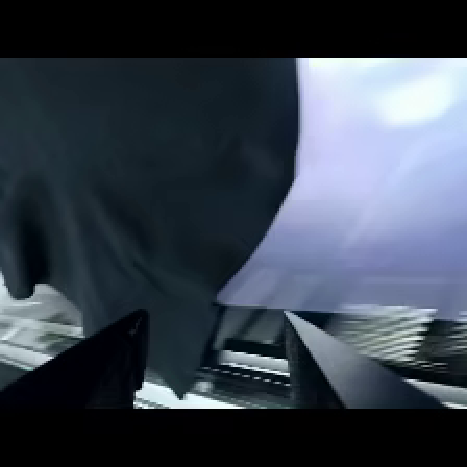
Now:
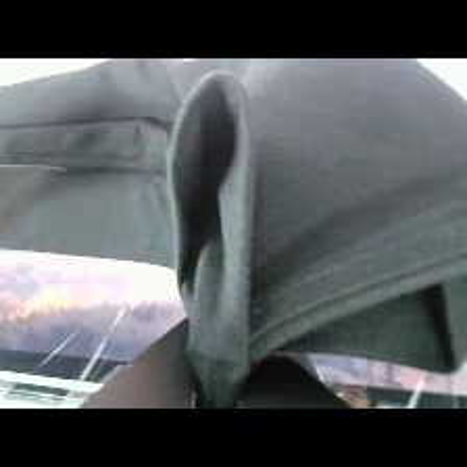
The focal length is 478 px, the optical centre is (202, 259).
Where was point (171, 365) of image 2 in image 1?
on the gripper
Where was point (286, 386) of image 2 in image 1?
on the gripper
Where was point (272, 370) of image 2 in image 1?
on the gripper
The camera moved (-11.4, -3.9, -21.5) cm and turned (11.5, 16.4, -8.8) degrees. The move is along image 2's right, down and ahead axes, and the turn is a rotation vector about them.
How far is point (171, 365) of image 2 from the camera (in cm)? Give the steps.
In image 1: it moves with the camera, so can't triangulate
Depth ~ 11.8 cm
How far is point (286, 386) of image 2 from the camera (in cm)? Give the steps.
In image 1: it moves with the camera, so can't triangulate
Depth ~ 10.7 cm
